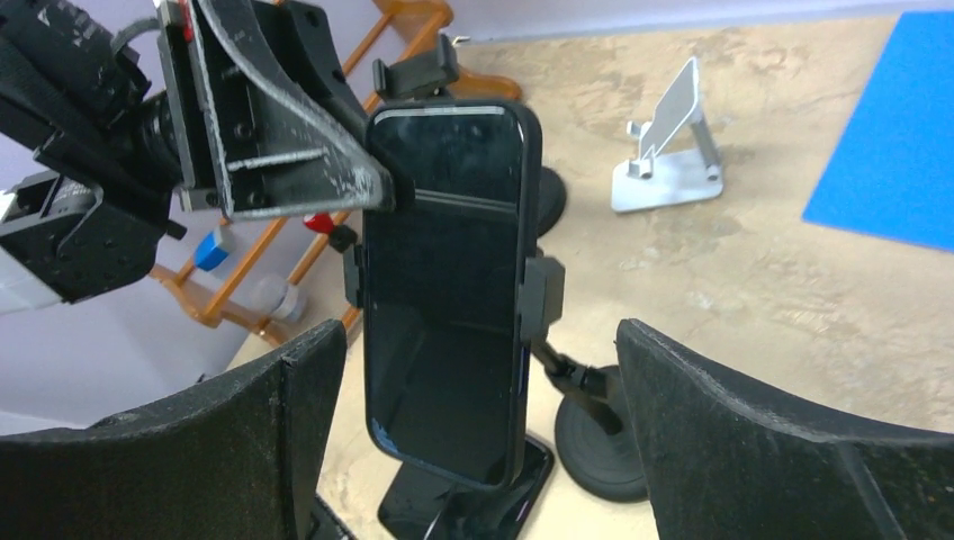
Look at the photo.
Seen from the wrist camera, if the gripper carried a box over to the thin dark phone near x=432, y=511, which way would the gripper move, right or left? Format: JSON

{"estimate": "left"}

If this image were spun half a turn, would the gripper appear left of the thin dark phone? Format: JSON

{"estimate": "yes"}

